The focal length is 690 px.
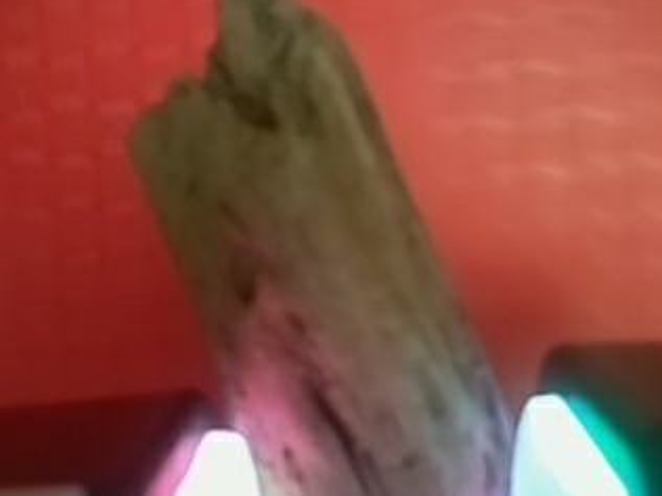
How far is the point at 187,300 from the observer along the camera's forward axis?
115 mm

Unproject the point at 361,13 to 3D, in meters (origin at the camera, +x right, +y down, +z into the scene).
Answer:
(0.005, -0.037, 0.108)

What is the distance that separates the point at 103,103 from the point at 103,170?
0.011m

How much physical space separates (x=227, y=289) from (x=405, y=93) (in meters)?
0.041

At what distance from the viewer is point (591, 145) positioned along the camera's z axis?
0.107m

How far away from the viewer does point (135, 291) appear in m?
0.116

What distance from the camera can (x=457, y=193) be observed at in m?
0.110

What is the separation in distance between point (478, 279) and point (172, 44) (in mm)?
62

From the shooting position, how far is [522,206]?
109 millimetres

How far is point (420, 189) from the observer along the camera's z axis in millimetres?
110

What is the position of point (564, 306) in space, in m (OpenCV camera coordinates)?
(0.037, 0.010, 0.109)

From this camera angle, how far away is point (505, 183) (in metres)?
0.109

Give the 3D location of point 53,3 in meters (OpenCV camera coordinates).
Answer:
(-0.046, -0.040, 0.113)

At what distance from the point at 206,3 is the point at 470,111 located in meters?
0.046

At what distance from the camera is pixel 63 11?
0.113 metres

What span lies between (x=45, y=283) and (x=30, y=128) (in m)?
0.026

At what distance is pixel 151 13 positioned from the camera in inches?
4.39

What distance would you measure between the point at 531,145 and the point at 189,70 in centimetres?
5.6
